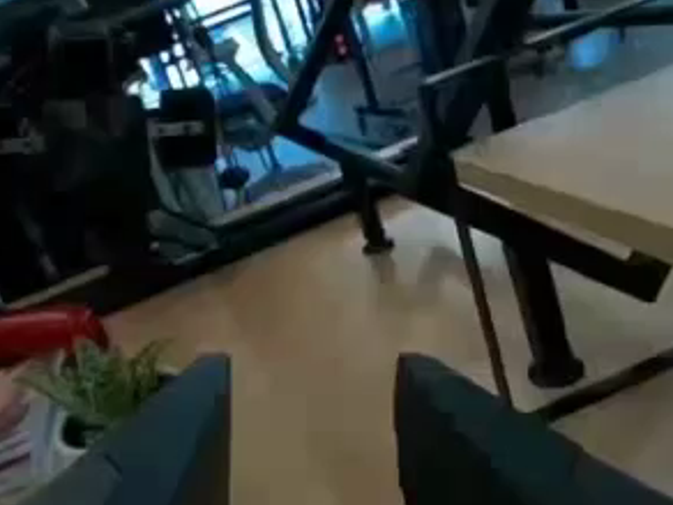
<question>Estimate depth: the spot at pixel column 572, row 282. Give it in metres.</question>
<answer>0.507 metres</answer>
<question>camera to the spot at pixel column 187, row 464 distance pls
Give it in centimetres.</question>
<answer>6.9 centimetres</answer>
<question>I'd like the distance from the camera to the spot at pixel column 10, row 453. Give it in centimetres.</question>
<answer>43.1 centimetres</answer>
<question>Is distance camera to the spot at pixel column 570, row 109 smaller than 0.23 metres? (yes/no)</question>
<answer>no</answer>
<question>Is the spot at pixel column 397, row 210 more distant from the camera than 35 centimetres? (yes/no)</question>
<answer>yes</answer>
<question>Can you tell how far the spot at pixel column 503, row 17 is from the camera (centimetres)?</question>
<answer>35.2 centimetres</answer>
